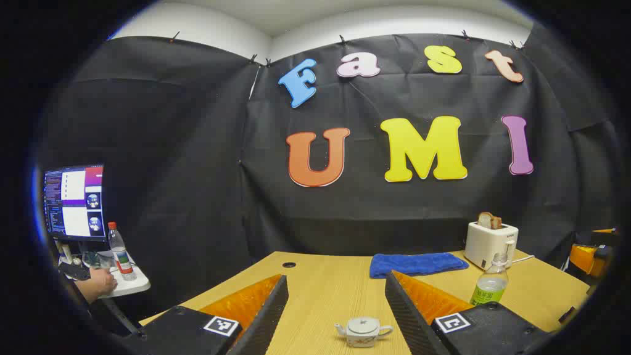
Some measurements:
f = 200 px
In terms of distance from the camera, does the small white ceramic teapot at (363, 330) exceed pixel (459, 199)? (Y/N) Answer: N
